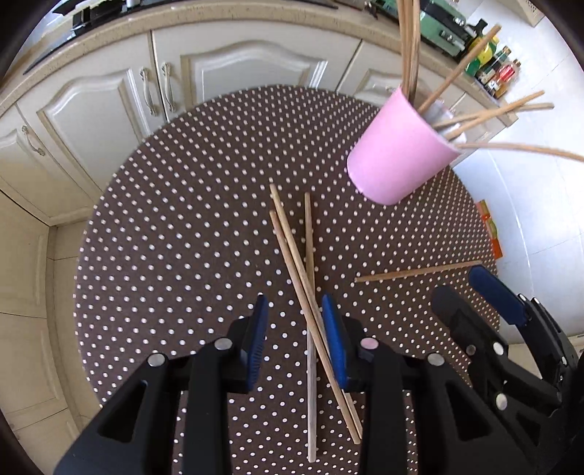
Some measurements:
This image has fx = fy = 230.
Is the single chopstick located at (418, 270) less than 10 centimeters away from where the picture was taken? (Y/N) N
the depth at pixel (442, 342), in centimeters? approx. 20.1 centimeters
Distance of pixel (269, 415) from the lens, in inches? approx. 5.6 inches
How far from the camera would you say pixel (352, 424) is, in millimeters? approx. 150 millimeters
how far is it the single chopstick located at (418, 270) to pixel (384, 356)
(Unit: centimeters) approx. 17.7 centimeters
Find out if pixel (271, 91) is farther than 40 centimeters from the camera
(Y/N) N
